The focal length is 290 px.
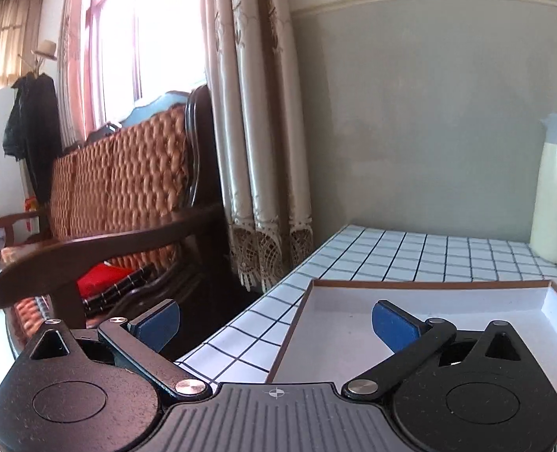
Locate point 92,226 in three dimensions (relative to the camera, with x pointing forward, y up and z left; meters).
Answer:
(1.059, 0.003, 0.779)

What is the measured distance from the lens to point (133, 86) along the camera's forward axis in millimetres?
1159

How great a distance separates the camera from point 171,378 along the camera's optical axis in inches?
2.46

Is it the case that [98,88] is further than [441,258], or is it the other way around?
[98,88]

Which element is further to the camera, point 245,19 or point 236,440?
point 245,19

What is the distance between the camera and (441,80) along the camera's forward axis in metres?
0.488

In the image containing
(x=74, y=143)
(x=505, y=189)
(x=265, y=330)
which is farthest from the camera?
(x=74, y=143)

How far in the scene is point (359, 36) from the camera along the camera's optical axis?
0.550 m

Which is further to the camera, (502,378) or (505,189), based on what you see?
(505,189)

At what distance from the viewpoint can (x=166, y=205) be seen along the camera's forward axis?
751mm

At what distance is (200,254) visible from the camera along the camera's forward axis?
71.5cm

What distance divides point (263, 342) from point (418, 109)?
53.8 centimetres

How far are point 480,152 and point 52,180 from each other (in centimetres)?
217.4

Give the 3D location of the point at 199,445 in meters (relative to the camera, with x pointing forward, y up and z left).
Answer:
(0.041, -0.040, 0.014)

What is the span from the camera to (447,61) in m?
0.467

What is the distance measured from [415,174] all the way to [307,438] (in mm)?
626

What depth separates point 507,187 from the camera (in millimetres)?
469

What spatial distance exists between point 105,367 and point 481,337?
0.110 metres

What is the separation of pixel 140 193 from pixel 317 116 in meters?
0.569

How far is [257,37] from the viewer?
0.550 meters

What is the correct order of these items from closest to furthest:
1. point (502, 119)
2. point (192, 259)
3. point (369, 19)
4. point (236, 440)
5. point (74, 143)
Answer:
point (236, 440)
point (502, 119)
point (369, 19)
point (192, 259)
point (74, 143)

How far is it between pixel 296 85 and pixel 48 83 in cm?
193.3

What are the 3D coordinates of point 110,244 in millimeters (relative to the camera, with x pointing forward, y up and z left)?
(478, -34, 309)
